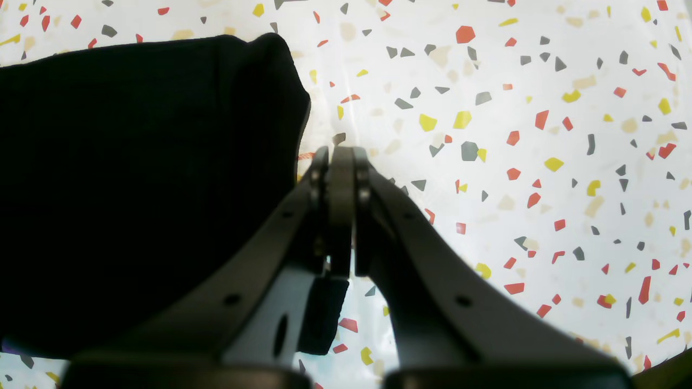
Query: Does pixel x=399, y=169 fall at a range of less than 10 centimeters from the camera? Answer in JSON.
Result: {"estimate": false}
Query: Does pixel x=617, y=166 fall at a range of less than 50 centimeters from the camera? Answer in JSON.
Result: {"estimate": true}
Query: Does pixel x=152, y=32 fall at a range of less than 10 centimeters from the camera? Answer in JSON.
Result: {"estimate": false}
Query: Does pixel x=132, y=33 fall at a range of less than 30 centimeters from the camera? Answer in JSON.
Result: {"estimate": true}
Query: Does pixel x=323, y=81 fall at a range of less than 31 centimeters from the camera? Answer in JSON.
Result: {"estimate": true}
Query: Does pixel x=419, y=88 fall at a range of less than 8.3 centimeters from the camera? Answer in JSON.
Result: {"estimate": false}
